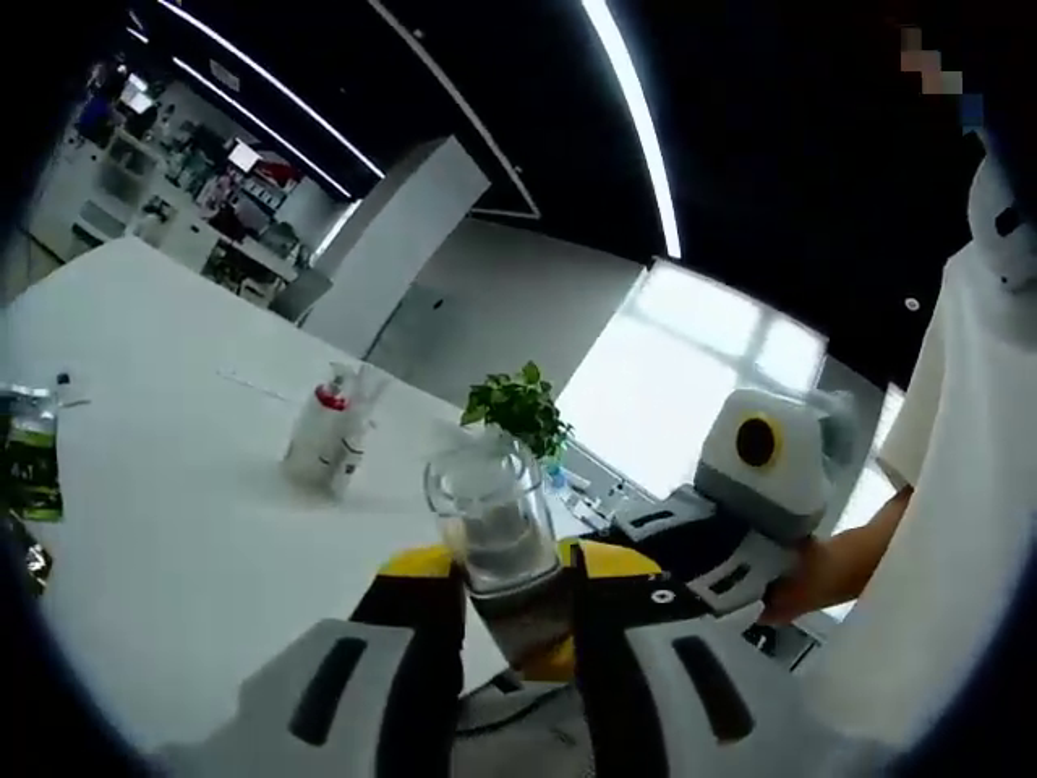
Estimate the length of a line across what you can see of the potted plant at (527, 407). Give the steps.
True size ≈ 37.5 cm
Endpoints: (476, 384), (571, 427)
Size in the image = √((571 − 476)² + (427 − 384)²) = 104 px
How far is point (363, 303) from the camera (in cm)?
273.4
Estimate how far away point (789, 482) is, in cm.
11.7
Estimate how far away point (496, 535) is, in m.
0.09
